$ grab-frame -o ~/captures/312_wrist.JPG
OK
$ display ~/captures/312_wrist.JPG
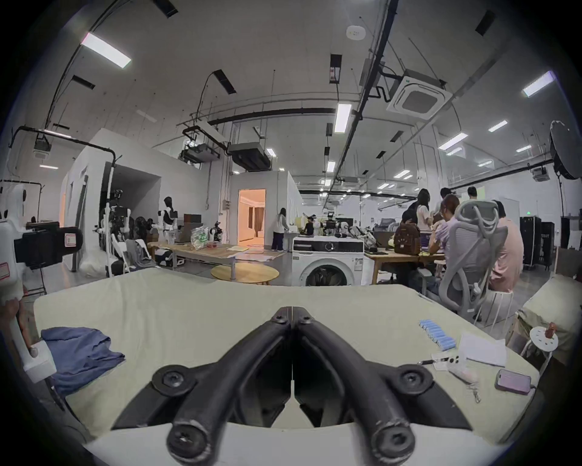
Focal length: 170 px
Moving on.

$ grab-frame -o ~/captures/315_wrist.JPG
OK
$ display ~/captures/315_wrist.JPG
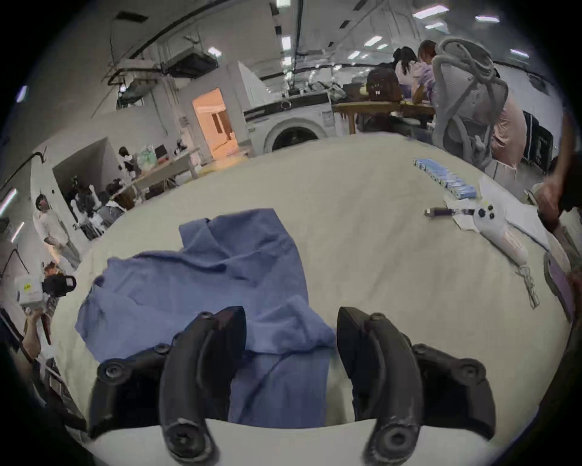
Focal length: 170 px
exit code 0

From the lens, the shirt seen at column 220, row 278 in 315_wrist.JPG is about 0.19 m away.
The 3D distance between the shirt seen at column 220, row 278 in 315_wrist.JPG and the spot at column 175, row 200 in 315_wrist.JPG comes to 0.65 m.
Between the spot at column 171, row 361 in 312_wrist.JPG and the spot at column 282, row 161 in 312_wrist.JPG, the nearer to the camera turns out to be the spot at column 171, row 361 in 312_wrist.JPG.
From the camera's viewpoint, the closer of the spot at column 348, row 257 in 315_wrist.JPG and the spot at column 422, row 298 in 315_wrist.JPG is the spot at column 422, row 298 in 315_wrist.JPG.
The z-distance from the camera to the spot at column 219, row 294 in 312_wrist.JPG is 0.86 m.
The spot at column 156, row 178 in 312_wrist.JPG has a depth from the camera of 3.88 m.
